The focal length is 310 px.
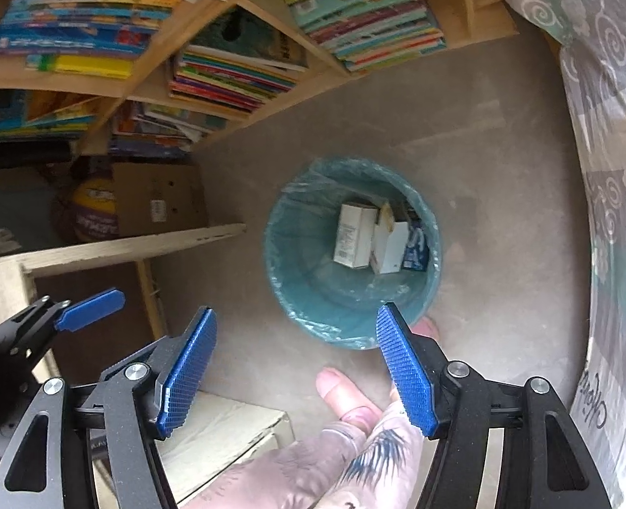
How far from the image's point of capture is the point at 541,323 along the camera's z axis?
18.26 inches

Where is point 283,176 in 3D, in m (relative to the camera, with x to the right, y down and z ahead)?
(-0.069, -0.184, 0.702)

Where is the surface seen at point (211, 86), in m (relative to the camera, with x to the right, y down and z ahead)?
(-0.207, -0.345, 0.533)

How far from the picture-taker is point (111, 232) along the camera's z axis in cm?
59.4

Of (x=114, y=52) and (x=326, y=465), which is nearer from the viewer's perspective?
(x=114, y=52)

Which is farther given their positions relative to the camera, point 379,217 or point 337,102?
point 337,102

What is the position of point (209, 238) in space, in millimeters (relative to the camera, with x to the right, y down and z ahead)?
(-244, -37, 689)

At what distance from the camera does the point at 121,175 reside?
60.9 centimetres

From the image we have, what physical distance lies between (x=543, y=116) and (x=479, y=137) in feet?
0.487

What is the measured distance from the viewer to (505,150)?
0.459 m

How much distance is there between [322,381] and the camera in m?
0.710

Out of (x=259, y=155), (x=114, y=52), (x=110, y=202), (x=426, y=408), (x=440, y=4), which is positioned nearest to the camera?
(x=426, y=408)

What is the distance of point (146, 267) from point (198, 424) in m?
0.579

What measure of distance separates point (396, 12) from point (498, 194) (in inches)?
14.48

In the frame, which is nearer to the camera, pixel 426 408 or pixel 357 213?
pixel 426 408

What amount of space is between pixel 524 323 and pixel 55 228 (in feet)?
3.920

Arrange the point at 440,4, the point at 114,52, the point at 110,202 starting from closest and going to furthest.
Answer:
the point at 114,52 < the point at 440,4 < the point at 110,202

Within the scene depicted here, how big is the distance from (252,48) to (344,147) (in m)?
0.293

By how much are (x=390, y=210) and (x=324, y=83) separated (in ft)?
1.131

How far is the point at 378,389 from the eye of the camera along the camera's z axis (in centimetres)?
66.7

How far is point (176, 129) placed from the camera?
2.239 ft

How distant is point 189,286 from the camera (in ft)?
3.076

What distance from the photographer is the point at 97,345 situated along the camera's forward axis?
0.777 m
